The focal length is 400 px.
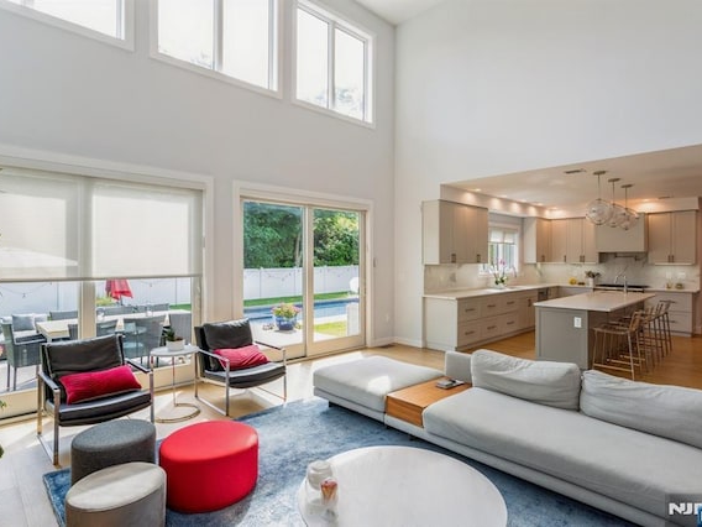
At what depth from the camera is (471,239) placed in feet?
23.7

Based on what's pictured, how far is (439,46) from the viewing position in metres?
6.53

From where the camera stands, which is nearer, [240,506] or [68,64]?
[240,506]

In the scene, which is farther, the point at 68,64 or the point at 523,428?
the point at 68,64

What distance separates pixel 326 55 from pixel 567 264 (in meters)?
7.33

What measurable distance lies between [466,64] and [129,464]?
648 centimetres

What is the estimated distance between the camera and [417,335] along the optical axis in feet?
22.6

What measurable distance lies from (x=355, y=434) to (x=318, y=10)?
19.5 feet

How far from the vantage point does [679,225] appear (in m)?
7.91

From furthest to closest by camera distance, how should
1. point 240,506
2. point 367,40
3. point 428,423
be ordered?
1. point 367,40
2. point 428,423
3. point 240,506

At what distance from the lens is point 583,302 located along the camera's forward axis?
18.5ft

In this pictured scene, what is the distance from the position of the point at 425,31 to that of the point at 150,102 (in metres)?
4.75

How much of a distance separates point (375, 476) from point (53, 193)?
3.80m

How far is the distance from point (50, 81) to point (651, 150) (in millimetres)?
6268

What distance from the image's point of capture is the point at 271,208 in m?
5.51

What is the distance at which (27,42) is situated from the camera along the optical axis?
11.7ft

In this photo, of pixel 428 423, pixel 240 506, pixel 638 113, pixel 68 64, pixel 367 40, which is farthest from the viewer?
pixel 367 40

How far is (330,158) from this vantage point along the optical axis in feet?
20.1

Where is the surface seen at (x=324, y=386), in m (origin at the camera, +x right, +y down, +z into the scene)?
(-0.26, 1.20, 3.89)

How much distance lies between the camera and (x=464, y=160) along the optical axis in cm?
618

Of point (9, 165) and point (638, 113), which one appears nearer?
point (9, 165)

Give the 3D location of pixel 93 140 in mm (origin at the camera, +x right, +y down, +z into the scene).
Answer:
(-2544, -1214, 3916)

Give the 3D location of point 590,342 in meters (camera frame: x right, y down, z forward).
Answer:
(3.13, 1.03, 5.23)
